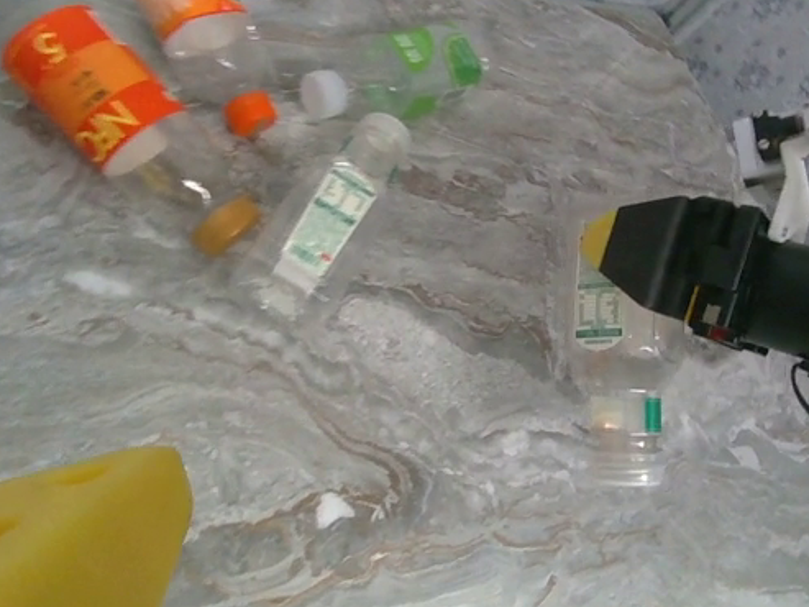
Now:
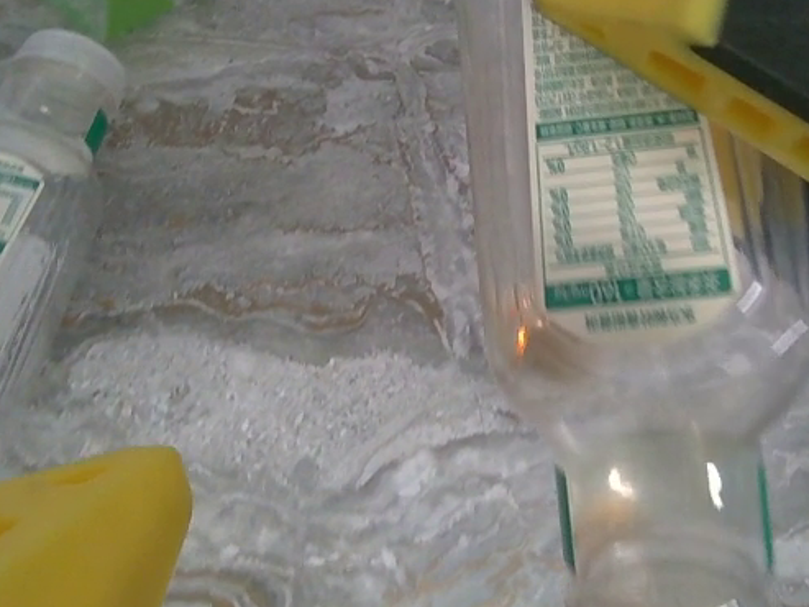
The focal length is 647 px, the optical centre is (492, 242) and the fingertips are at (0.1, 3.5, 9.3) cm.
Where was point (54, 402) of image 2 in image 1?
[329, 324]
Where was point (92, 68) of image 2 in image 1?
[399, 139]
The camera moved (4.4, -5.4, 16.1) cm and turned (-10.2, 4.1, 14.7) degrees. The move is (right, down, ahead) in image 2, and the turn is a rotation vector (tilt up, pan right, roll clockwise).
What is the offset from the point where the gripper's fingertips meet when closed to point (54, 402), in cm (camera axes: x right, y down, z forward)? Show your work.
Match in image 1: (329, 324)
Lens distortion: small
Without the rotation = (329, 324) rotated by (10.2, -4.1, -14.7) degrees = (293, 255)
Disparity in x = 293 - 54 = 239 px
Pixels from centre = 293 - 492 = -199 px
Depth = (focal length * move right - pixels from centre * move ahead) / disparity = (647 * 4.4 - (-199) * 16.1) / 239 = (2846.8 - (-3203.9)) / 239 = 6050.7 / 239 = 25.3 cm
Right of the camera ~ -17.4 cm
Down from the camera ~ 6.4 cm
From the fingertips = (right, down, depth) - fingertips = (-17.4, 6.4, 25.3) - (0.1, 3.5, 9.3) = (-17.5, 2.9, 16.0) cm
Between the fingers? no
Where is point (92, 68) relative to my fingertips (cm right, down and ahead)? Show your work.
Match in image 1: (399, 139)
Lens distortion: small
Without the rotation = (399, 139) rotated by (10.2, -4.1, -14.7) degrees = (307, 50)
Disparity in x = 307 - 92 = 215 px
Pixels from centre = 307 - 492 = -185 px
Depth = (focal length * move right - pixels from centre * move ahead) / disparity = (647 * 4.4 - (-185) * 16.1) / 215 = (2846.8 - (-2978.5)) / 215 = 5825.3 / 215 = 27.1 cm
Right of the camera ~ -17.0 cm
Down from the camera ~ -7.4 cm
From the fingertips = (right, down, depth) - fingertips = (-17.0, -7.4, 27.1) - (0.1, 3.5, 9.3) = (-17.1, -10.9, 17.8) cm
Between the fingers? no
